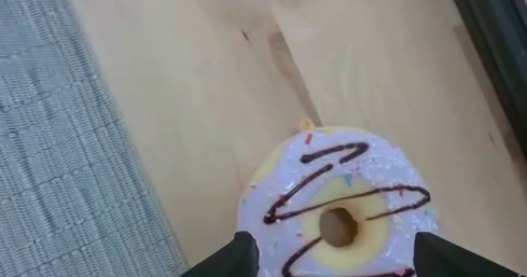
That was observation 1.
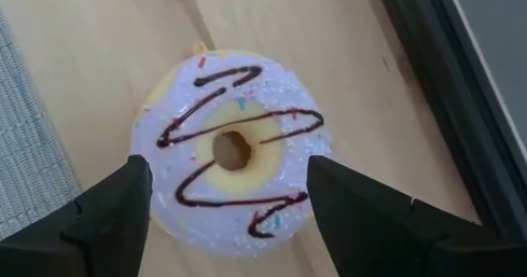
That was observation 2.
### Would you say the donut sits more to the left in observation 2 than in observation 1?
yes

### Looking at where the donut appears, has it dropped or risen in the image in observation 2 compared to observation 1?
risen

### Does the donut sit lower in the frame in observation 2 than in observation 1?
no

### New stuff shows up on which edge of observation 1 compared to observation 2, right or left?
left

